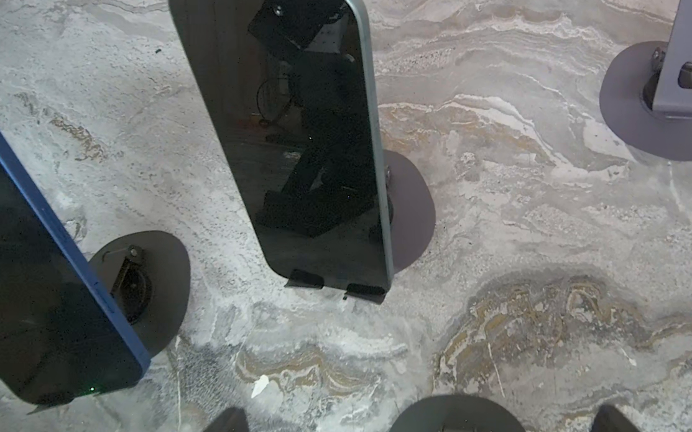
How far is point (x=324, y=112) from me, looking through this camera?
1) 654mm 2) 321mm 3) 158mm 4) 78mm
3
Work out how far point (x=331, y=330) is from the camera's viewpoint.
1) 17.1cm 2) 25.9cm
2
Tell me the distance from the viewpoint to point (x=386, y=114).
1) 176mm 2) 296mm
2
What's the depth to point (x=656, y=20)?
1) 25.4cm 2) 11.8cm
1
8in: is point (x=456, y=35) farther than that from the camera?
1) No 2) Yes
2
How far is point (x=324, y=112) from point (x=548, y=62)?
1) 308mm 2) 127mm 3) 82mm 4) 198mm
4
